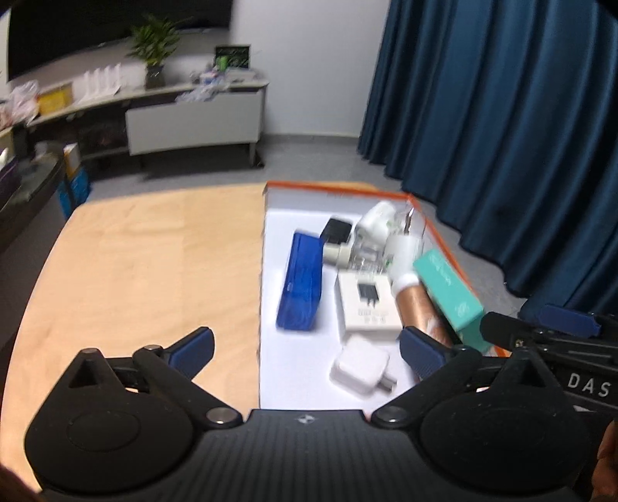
camera frame is x right, y down, z forward. where is the copper bottle, in cm?
Answer: (10.8, 4.4, 26.6)
Can you work out the 3D position of the black adapter relative to the camera? Please use x right, y down, z forward and give the numbers in cm.
Answer: (3.8, -4.2, 36.9)
